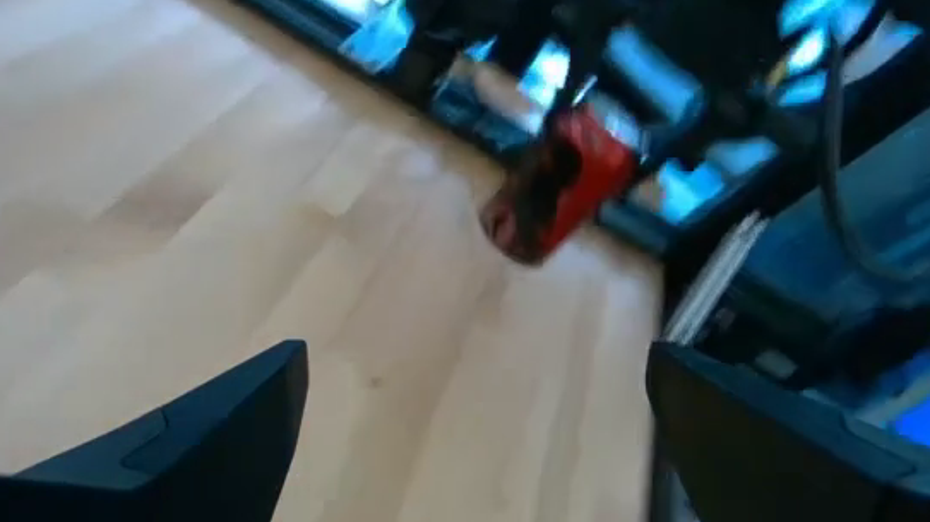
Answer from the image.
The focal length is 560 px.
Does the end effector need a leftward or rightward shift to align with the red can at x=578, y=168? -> Right.
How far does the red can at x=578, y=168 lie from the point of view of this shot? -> 15.1 inches.
